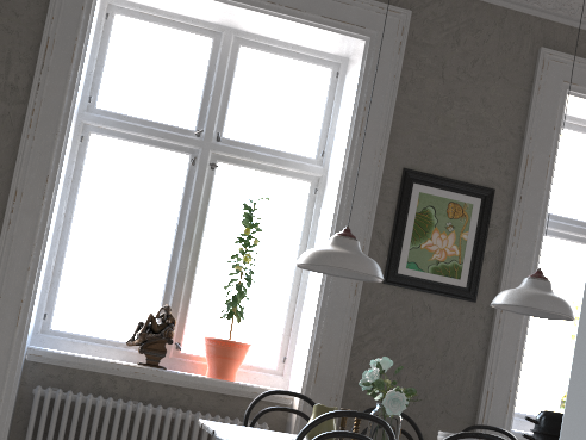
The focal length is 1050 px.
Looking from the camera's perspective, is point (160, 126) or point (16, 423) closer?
point (16, 423)

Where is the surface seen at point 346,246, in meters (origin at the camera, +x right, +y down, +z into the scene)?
(0.22, 0.11, 4.39)

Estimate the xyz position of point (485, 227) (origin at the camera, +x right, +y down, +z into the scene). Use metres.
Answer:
(1.02, 0.04, 5.56)

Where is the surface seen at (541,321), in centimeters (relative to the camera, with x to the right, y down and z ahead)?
(234, 95, 978)

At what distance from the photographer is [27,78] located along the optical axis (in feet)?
17.1

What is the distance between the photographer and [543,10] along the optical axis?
18.9 ft

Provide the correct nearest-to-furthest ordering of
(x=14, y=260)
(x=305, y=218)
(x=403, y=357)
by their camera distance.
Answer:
(x=14, y=260)
(x=403, y=357)
(x=305, y=218)

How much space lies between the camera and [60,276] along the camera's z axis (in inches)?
218

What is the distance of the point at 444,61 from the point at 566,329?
4.92 m

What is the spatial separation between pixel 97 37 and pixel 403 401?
2677 millimetres

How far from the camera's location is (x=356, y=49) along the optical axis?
18.8 feet

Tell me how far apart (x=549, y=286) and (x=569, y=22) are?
188 centimetres

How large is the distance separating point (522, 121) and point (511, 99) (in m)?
0.13

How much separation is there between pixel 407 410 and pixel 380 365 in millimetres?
1133

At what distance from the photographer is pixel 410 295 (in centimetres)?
546

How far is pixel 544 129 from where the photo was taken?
567cm

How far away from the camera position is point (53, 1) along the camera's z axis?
17.2 ft

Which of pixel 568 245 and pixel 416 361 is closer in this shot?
pixel 416 361

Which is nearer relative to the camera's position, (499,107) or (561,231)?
(499,107)

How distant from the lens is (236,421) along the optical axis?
5.35 metres

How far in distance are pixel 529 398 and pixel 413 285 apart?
471 cm

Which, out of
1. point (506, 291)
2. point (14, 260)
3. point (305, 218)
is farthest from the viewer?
point (305, 218)

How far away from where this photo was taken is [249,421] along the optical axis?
17.9 feet
